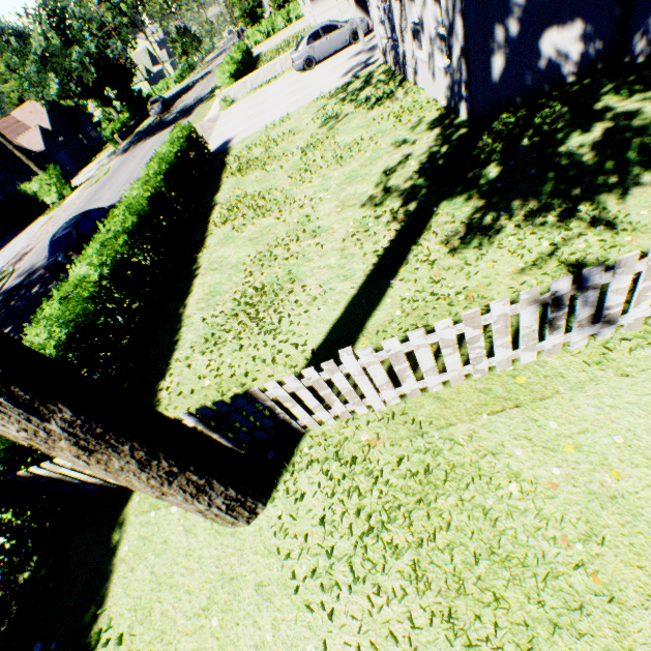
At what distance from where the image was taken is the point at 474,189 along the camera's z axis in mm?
6515

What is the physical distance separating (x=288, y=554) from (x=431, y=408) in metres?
2.36

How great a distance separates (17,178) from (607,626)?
50.1m

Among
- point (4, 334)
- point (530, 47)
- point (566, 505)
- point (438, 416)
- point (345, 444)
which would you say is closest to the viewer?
point (4, 334)

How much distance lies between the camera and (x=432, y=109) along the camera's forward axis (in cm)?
970

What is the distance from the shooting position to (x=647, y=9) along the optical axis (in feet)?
20.9

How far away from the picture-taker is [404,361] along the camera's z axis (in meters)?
3.67

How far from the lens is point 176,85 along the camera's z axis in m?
63.1

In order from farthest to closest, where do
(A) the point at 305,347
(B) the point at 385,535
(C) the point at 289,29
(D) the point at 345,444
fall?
(C) the point at 289,29 → (A) the point at 305,347 → (D) the point at 345,444 → (B) the point at 385,535

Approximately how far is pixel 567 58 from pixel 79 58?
49.8 m

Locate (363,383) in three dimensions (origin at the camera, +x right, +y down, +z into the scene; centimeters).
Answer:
(45, 68, 389)

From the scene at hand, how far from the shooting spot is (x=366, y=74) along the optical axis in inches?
587

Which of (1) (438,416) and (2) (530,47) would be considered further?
(2) (530,47)

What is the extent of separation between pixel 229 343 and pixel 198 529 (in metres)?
3.28

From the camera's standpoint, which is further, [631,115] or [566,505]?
[631,115]

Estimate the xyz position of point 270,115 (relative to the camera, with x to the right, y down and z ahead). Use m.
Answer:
(-2.88, -11.02, 17.45)

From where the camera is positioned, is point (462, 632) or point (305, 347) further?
point (305, 347)

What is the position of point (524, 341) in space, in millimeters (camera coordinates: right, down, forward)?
(2176, 172, 3630)

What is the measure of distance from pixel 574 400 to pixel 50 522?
7.75 metres

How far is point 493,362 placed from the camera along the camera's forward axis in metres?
3.92

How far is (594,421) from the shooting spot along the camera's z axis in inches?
132

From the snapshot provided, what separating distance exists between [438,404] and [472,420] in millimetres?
432

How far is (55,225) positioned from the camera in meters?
23.2
